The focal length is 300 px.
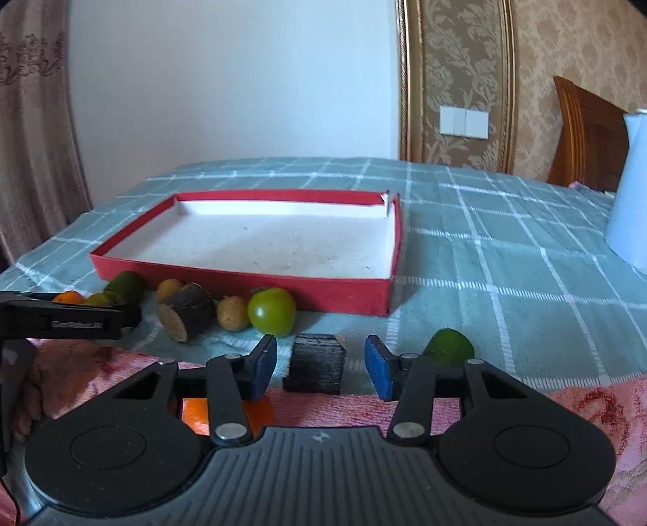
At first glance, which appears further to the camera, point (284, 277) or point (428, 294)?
point (428, 294)

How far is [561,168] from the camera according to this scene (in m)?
0.785

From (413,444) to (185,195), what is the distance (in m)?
0.442

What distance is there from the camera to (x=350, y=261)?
29.0 cm

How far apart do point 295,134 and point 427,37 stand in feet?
1.711

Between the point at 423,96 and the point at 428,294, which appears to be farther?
the point at 423,96

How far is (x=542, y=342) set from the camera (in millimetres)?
183

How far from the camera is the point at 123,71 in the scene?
73.3 centimetres

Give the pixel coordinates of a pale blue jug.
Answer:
(631, 190)

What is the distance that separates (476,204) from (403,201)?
11.8 cm

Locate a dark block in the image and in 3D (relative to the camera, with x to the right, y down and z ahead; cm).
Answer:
[315, 363], at (-0.3, 4.9, 15.4)

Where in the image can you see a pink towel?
(586, 408)

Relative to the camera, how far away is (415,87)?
0.721 meters

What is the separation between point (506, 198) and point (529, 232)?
0.135m

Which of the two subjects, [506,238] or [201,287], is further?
[506,238]

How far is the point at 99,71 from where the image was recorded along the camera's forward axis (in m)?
0.712

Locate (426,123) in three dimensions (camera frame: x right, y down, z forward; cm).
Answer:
(31.3, -43.3, 78.3)

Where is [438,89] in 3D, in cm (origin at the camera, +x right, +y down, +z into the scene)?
(34.4, -53.1, 72.6)

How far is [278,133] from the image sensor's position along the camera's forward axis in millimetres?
892

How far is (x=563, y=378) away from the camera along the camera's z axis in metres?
0.151
